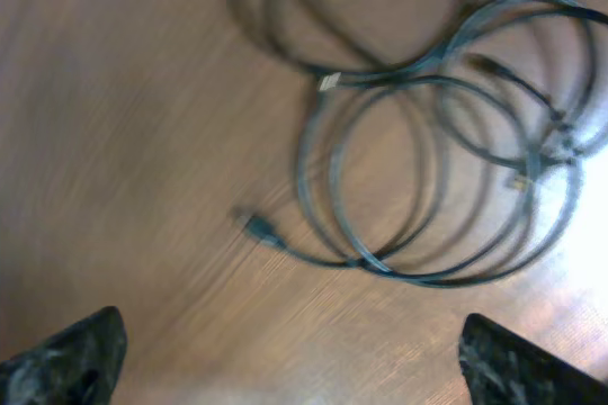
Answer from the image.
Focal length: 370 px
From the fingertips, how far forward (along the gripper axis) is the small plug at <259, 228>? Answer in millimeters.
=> 234 millimetres
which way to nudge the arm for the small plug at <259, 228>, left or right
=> left
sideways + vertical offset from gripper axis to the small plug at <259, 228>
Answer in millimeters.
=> 36 millimetres left and 98 millimetres down
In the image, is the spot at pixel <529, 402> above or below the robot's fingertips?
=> below
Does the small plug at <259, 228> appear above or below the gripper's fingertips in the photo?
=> above
